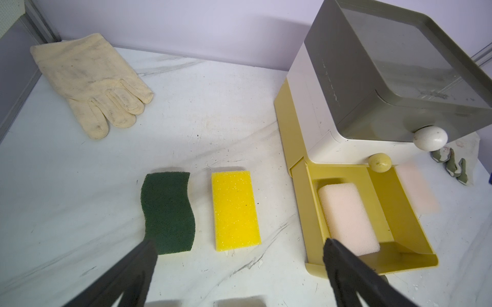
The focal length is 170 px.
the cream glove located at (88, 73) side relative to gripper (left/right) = left
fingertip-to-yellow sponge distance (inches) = 7
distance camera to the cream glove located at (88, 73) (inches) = 14
